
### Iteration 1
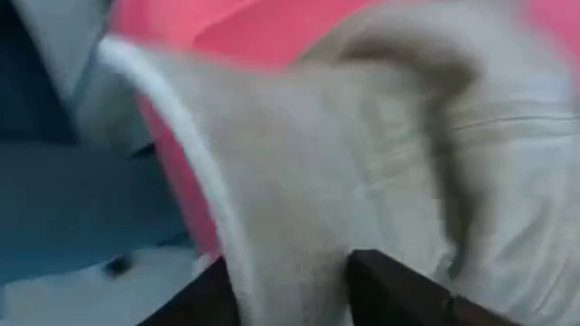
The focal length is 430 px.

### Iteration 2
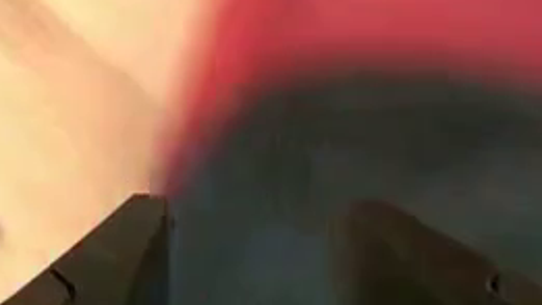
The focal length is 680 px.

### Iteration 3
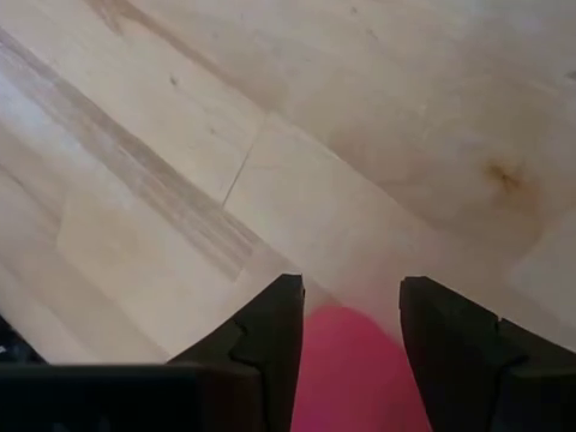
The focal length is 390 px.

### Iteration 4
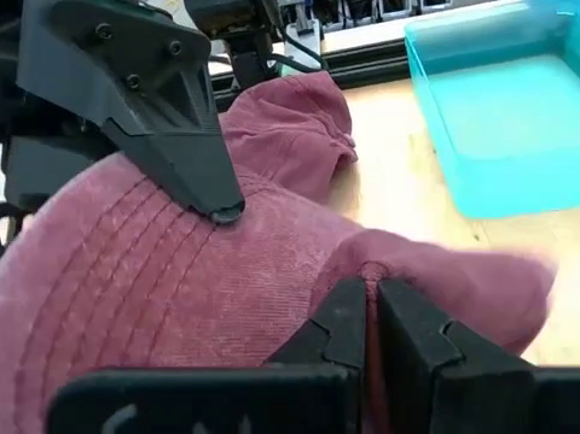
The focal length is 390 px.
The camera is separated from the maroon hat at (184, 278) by 11.3 centimeters.
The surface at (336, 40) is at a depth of 55.6 centimeters.
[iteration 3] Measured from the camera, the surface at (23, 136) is 22.7 centimeters away.
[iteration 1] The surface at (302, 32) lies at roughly 25.6 centimeters from the camera.
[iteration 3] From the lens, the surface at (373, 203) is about 13.9 centimeters away.
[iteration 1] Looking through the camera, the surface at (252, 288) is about 7.5 centimeters away.
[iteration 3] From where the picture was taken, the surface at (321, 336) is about 14.8 centimeters away.
